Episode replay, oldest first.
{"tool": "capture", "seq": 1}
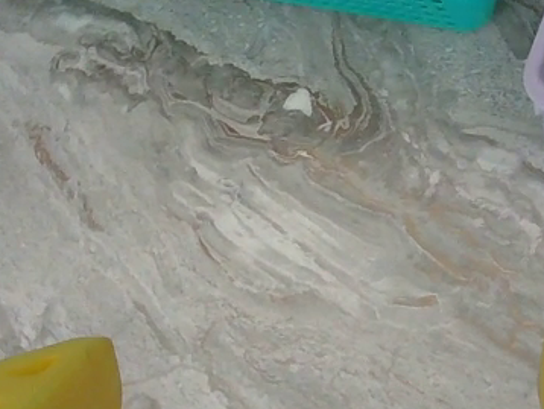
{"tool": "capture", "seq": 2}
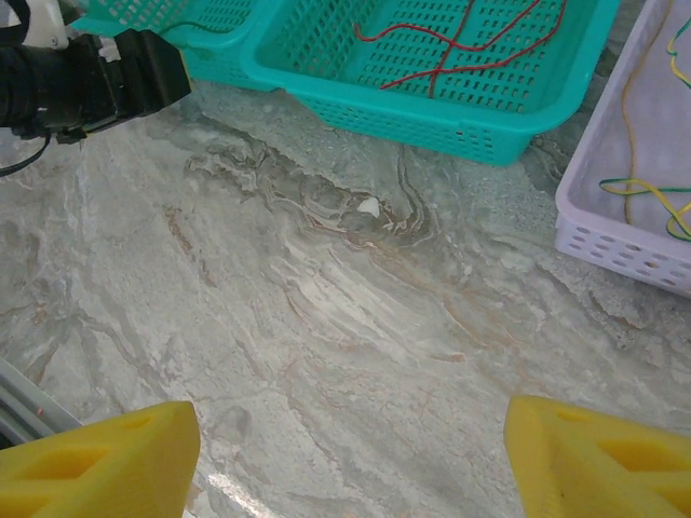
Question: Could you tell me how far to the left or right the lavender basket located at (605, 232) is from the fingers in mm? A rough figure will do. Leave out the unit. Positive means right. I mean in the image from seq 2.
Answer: 147

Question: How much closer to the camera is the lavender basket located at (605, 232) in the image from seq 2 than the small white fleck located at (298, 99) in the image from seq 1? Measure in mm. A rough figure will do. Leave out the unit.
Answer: 158

